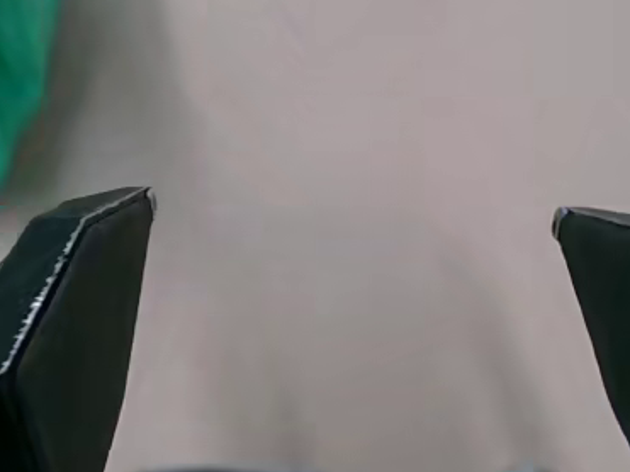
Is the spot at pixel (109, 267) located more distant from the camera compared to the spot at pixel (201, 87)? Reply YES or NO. NO
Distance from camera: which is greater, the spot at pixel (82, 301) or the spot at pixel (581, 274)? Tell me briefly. I'd go with the spot at pixel (581, 274).
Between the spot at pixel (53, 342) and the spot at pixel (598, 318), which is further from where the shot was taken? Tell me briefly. The more distant is the spot at pixel (598, 318).
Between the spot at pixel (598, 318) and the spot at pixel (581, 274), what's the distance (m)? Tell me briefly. About 0.007 meters.
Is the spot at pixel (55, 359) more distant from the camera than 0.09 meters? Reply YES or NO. NO
